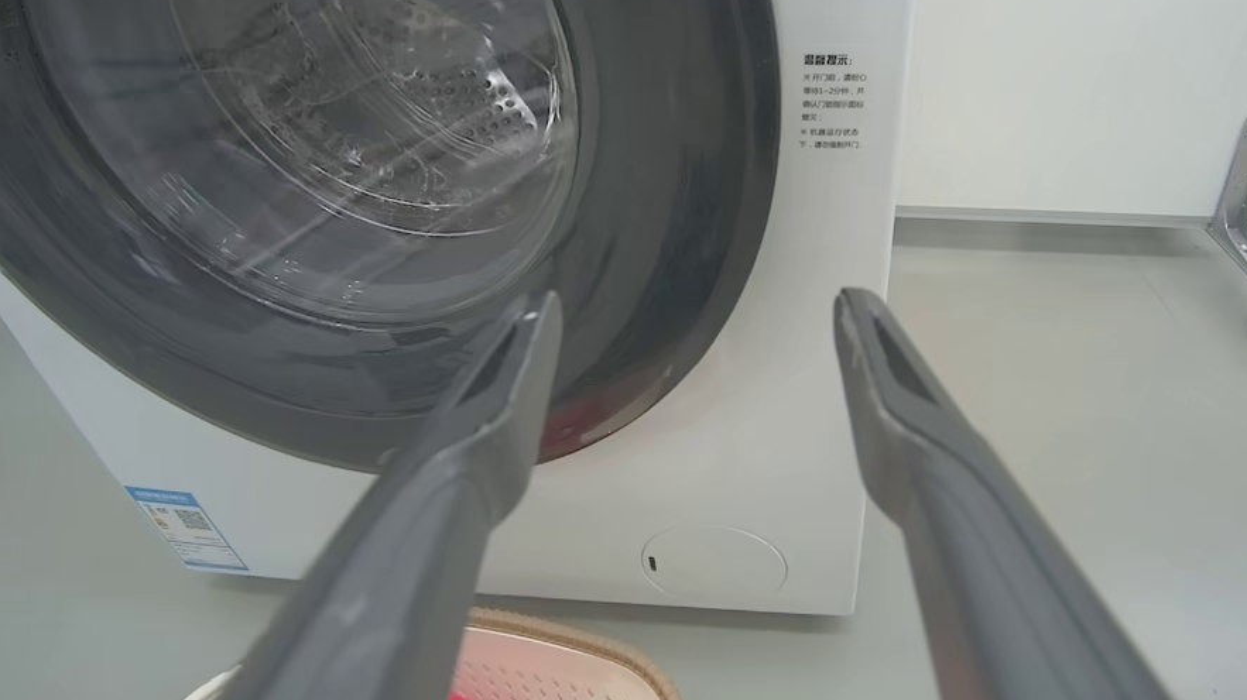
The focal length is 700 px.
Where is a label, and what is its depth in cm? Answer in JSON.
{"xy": [831, 107], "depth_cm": 32.8}
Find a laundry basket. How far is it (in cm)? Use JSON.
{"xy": [561, 682], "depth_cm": 43.2}
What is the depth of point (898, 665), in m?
0.539
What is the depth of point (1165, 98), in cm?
86.8
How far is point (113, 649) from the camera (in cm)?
56.7
